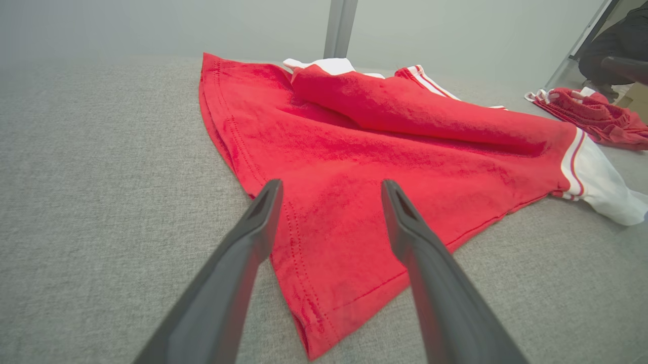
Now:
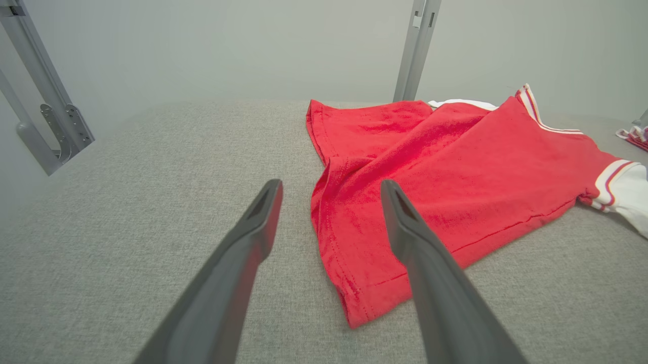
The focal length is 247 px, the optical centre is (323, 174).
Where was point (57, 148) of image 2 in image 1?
out of view
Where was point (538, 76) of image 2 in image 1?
[458, 43]
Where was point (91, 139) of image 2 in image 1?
out of view
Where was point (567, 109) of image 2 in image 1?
[482, 77]
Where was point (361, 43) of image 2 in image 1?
out of view
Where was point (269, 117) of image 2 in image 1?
[151, 76]
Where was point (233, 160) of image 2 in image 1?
[87, 131]
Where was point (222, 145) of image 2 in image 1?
[76, 112]
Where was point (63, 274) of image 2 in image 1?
out of view
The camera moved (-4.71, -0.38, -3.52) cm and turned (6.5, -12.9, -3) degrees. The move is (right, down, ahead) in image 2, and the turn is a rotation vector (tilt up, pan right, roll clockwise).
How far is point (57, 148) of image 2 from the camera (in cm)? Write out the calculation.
Same point in image 1: out of view, so can't triangulate
Depth by eye ~ 72.6 cm
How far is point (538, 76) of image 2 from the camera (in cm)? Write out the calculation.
Same point in image 1: (458, 43)
Lens distortion: too large to triangulate
Depth by eye ~ 75.4 cm
